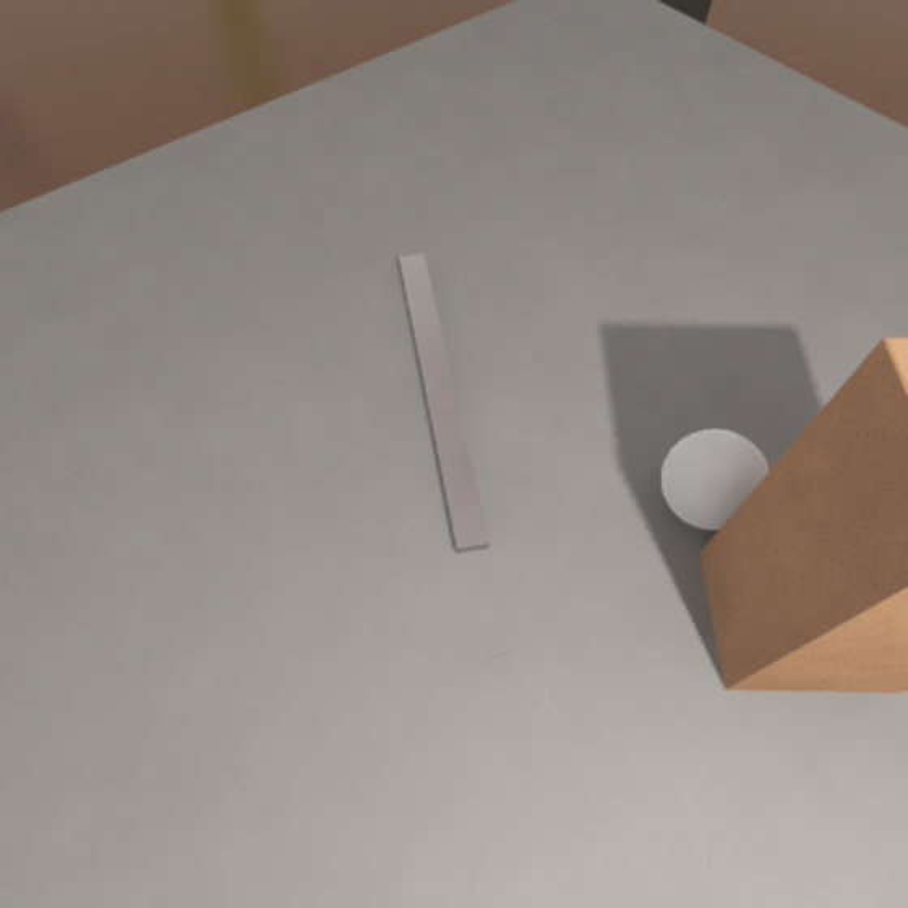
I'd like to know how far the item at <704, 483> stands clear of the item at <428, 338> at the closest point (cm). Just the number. 10.2
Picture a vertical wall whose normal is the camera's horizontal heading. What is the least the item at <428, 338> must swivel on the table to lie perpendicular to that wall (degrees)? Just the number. 11
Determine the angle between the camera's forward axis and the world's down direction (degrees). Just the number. 31
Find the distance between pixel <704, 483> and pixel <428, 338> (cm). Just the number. 20.6
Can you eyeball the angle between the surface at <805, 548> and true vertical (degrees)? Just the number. 0
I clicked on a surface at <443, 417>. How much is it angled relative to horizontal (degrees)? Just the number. 0
